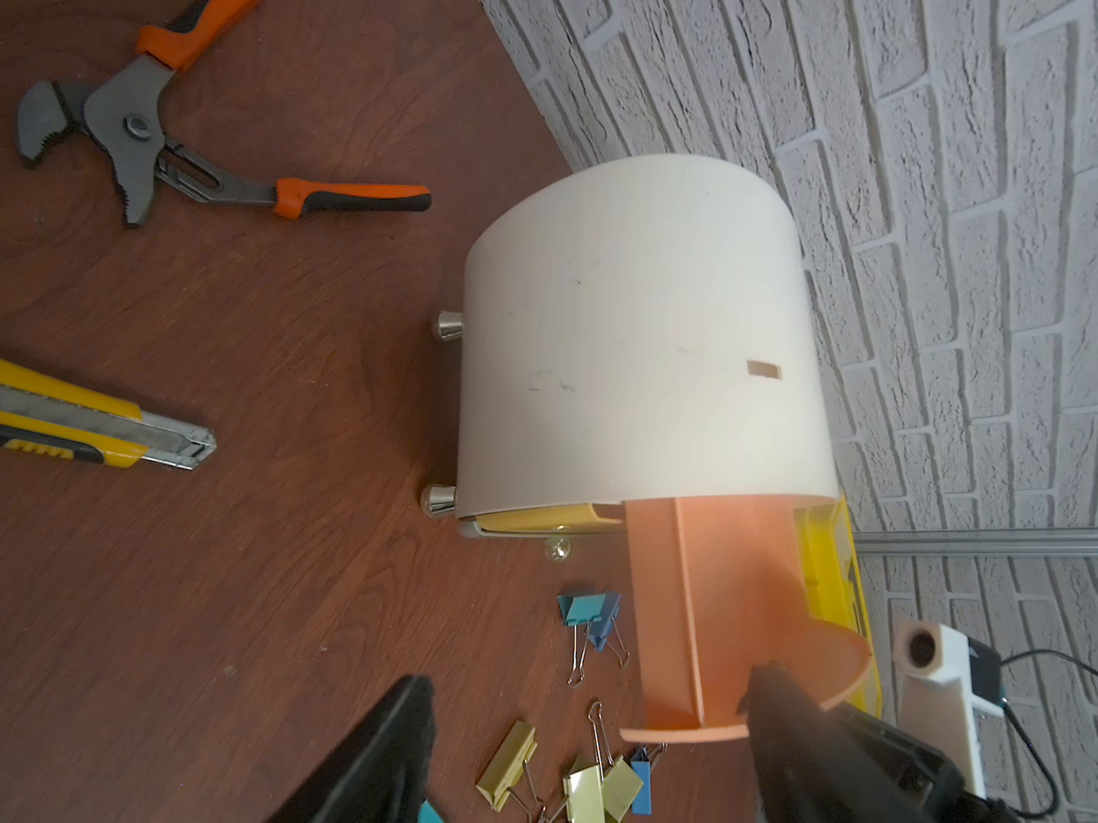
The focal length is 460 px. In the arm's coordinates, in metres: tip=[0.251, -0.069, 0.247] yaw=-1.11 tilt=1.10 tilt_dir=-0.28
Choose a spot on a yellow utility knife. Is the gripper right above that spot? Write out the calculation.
Yellow utility knife: at (99, 424)
Going straight down, the gripper lands at: (216, 604)
Gap right in the image ≈ -0.058 m
Gap up in the image ≈ 0.075 m
Image right, in the arm's axes = (cos(yaw), sin(yaw)) = (cos(-1.11), sin(-1.11)) = (0.445, -0.896)
Image up, in the arm's axes = (-sin(yaw), cos(yaw)) = (0.896, 0.445)
Move = gap right × image right + gap up × image up = -0.058 × (0.445, -0.896) + 0.075 × (0.896, 0.445) = (0.041, 0.085) m
New position = tip + move = (0.251, -0.069) + (0.041, 0.085) = (0.292, 0.016) m
Length of the move = √(0.041² + 0.085²) = 0.094 m
Lined up (within 0.02 m)? 0.094 ≥ 0.02, so no
